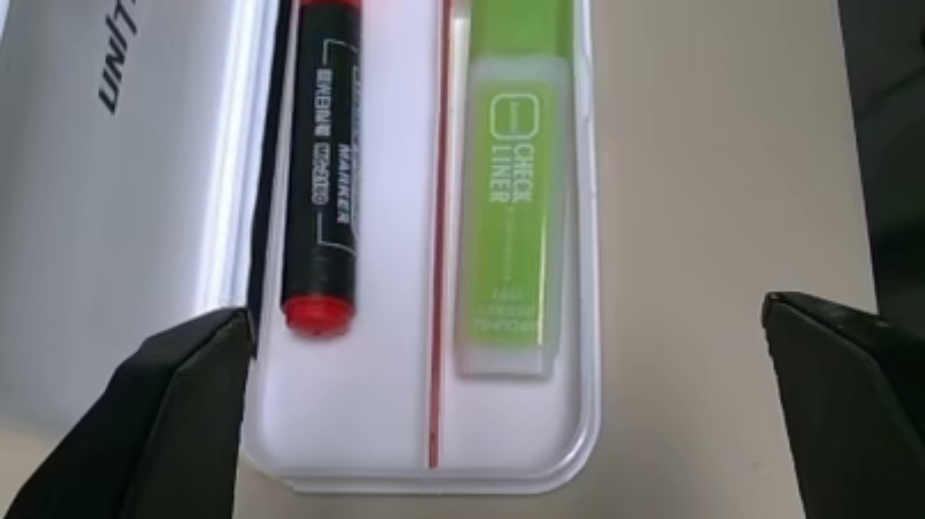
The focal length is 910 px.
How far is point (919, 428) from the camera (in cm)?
8.3
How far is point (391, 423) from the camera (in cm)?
21.9
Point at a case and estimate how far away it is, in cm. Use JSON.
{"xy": [111, 134], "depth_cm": 19.5}
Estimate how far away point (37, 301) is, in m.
0.167
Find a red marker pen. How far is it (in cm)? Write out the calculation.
Position in the image: (320, 249)
Opposite edges: (291, 127), (355, 129)
Size in the image = √((355 - 291)² + (129 - 127)²) = 64 px
Real size ≈ 1.7 cm
Depth = focal length × real size / size in the image = 910 × 1.7 / 64 = 24.2 cm
